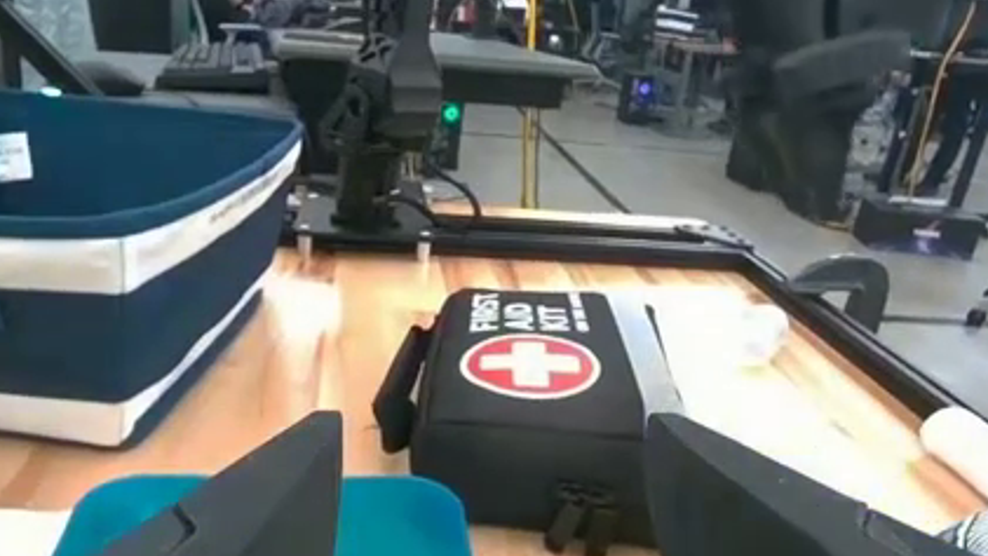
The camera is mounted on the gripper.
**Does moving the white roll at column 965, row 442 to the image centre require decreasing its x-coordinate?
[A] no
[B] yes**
[B] yes

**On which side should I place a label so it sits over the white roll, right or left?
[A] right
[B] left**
[A] right

